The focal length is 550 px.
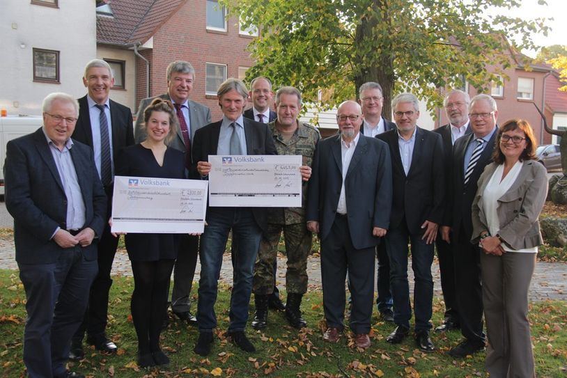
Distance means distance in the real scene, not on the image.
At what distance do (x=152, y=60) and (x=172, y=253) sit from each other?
73.7ft

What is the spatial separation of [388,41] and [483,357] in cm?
816

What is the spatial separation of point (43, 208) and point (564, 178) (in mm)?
16647

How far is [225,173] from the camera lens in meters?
5.22

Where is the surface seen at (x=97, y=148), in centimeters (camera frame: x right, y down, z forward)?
(-175, -38, 512)

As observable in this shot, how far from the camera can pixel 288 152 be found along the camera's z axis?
18.9 ft

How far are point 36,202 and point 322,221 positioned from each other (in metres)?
2.70

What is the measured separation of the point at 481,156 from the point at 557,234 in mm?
7590

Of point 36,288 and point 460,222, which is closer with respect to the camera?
point 36,288

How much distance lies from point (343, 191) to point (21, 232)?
2951mm

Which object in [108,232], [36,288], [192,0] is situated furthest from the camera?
[192,0]

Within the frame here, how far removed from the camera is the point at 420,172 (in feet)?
18.4

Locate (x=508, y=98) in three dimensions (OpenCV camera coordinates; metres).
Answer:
(15.54, -6.27, 37.75)

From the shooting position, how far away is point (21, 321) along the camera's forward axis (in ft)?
19.6

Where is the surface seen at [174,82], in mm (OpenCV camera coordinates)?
(-1140, -1115, 5707)

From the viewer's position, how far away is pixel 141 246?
4703 mm

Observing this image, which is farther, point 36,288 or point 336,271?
point 336,271

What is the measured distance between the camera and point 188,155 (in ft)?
18.7

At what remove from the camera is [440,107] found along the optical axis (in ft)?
51.7

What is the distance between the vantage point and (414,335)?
19.2 ft

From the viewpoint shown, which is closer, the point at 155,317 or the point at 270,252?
the point at 155,317

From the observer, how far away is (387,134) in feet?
19.3

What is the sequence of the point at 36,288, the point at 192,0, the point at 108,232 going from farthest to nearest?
the point at 192,0
the point at 108,232
the point at 36,288
